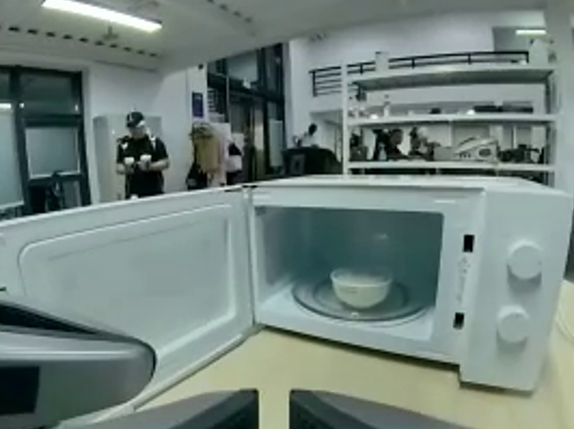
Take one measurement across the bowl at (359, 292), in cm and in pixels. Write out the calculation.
Real size ≈ 9.0 cm
Edge pixels: (333, 286), (388, 296)
Apparent size = √((388 - 333)² + (296 - 286)²) = 56 px
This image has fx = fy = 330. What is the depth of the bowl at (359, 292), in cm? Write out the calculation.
Distance from the camera = focal length · real size / apparent size = 330 · 9.0 / 56 = 53.0 cm
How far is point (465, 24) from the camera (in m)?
3.973
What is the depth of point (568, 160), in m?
2.361
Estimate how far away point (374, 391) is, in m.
0.396
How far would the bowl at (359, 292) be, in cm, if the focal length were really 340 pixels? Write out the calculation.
Distance from the camera = focal length · real size / apparent size = 340 · 9.0 / 56 = 54.6 cm
